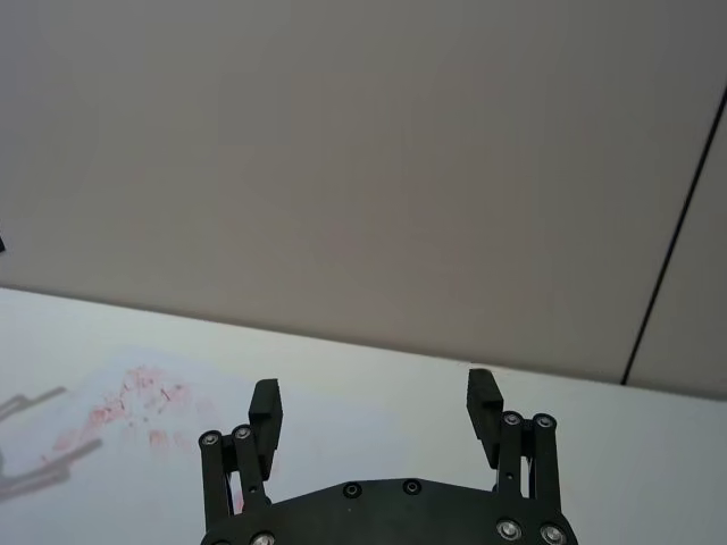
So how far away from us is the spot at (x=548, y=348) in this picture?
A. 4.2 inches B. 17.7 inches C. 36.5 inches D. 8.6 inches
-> B
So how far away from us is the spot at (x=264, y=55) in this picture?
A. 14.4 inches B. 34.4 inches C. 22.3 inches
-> A
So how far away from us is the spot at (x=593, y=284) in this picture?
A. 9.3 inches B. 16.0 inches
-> B
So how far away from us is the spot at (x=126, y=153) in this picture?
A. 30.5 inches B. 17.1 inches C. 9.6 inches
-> B
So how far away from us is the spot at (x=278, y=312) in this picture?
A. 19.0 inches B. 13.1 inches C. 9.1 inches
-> A
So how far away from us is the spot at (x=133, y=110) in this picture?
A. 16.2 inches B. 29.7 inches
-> A
